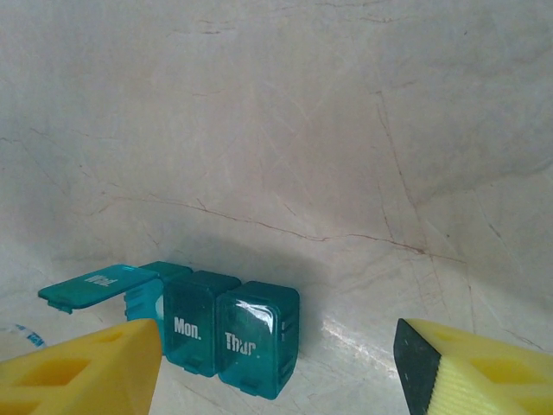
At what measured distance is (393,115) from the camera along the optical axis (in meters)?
0.12

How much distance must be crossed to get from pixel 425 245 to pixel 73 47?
0.21 m

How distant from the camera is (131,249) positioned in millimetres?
191

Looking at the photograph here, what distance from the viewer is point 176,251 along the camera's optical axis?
17.5 centimetres

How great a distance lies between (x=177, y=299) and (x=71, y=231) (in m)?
0.12

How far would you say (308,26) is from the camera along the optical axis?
0.13 m

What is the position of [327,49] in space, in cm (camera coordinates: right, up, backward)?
(2.1, 6.0, -12.7)

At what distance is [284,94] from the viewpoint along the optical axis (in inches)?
5.39

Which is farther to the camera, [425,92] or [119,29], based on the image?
[119,29]

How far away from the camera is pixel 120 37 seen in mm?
177

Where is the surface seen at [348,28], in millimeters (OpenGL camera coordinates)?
(28, 66, -122)

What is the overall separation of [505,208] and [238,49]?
0.12m

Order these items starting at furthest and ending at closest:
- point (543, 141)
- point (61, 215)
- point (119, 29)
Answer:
point (61, 215) → point (119, 29) → point (543, 141)

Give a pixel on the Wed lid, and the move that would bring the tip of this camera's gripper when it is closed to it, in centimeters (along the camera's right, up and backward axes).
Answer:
[96,284], offset (-7.5, 0.3, -4.9)

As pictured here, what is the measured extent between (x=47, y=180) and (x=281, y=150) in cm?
17.4

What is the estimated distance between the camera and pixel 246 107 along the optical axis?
0.15 meters

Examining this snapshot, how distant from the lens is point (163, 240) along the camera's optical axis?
0.18 metres

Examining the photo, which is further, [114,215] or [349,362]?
[114,215]
